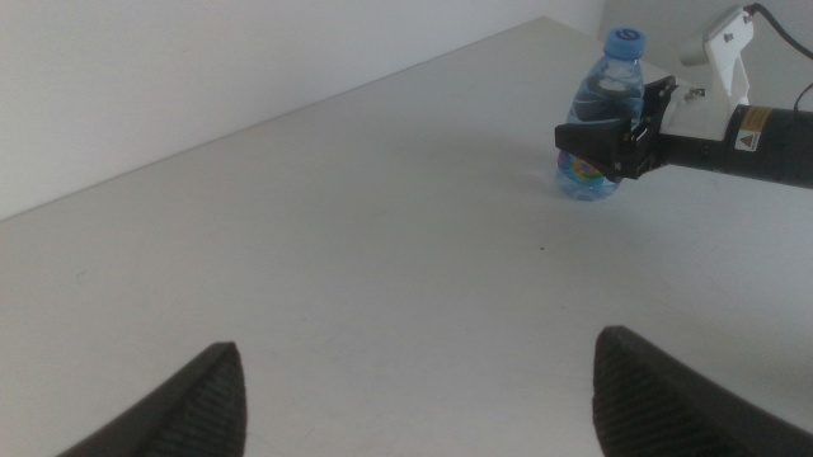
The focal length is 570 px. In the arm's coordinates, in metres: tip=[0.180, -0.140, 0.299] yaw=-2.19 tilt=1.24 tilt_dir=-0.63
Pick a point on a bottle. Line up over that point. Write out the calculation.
Bottle: pixel (602, 108)
Where the gripper would land: below the picture
Gap right in the picture ≈ 0.174 m
Gap up in the picture ≈ 0.377 m
Picture right, in the arm's axes = (cos(yaw), sin(yaw)) = (cos(-2.19), sin(-2.19)) = (-0.580, -0.814)
Picture up, in the arm's axes = (-sin(yaw), cos(yaw)) = (0.814, -0.580)
Move = gap right × picture right + gap up × picture up = 0.174 × (-0.580, -0.814) + 0.377 × (0.814, -0.580) = (0.206, -0.360) m
New position = tip + move = (0.180, -0.140) + (0.206, -0.360) = (0.386, -0.500) m
Distance to move = √(0.206² + (-0.360)²) = 0.415 m
Lined up already (within 0.02 m)? 0.415 ≥ 0.02, so no
